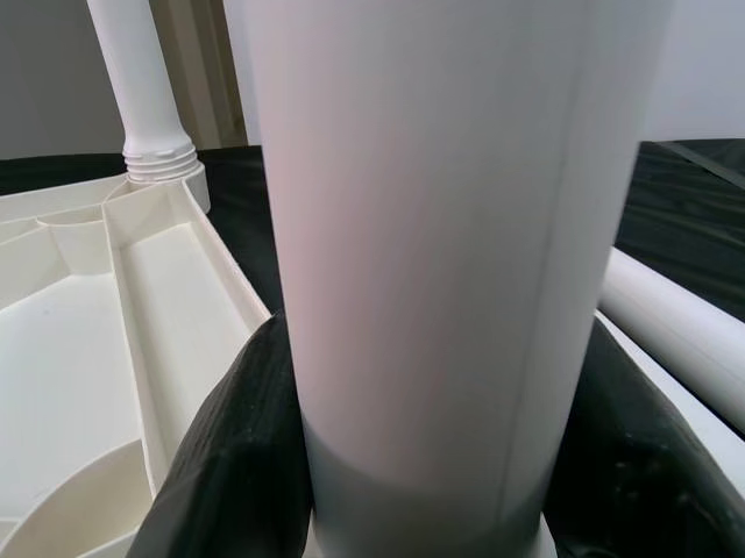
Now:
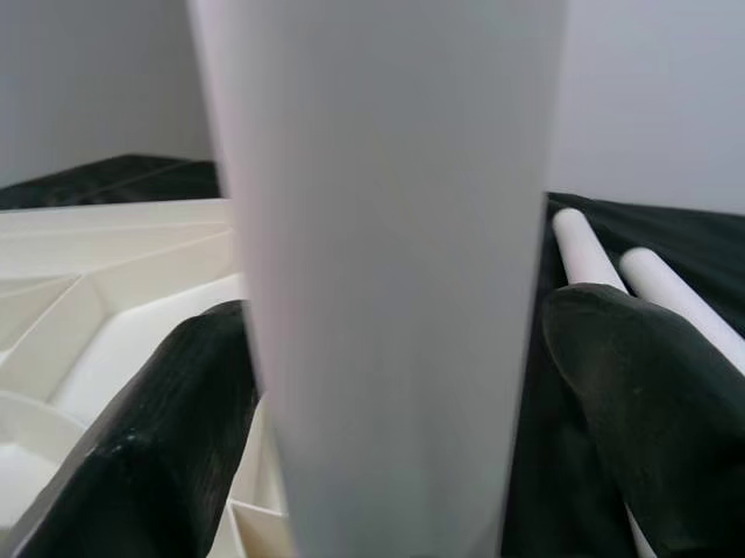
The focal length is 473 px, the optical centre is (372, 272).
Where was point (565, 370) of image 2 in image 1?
on the gripper
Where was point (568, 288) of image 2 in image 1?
on the gripper
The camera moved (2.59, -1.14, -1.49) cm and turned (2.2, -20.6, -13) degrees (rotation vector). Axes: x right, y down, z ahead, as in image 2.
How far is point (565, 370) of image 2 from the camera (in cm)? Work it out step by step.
Same point in image 1: it moves with the camera, so can't triangulate
Estimated depth ~ 9.0 cm
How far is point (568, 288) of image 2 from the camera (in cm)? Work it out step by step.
Same point in image 1: it moves with the camera, so can't triangulate
Estimated depth ~ 9.9 cm
